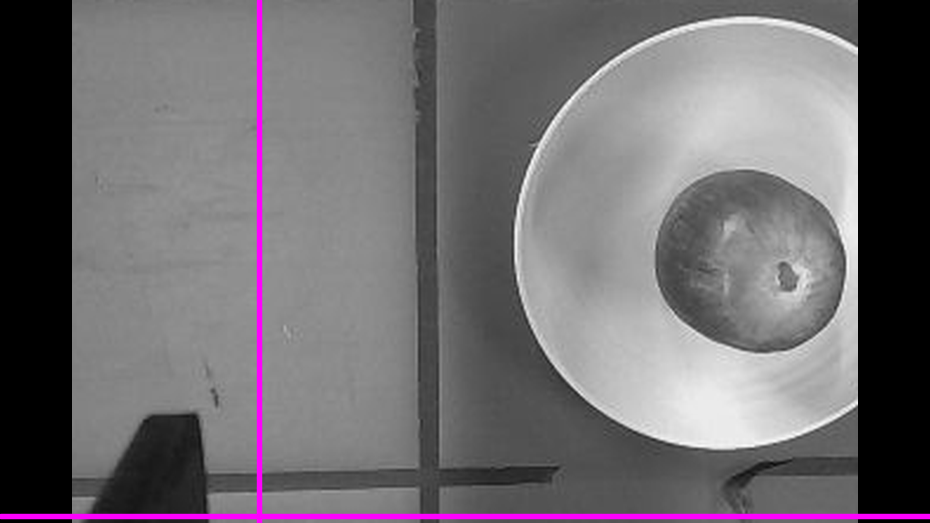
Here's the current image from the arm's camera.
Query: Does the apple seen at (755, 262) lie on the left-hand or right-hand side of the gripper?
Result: right
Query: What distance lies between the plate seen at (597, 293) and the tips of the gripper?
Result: roughly 354mm
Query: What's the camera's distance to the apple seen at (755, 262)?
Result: roughly 438mm
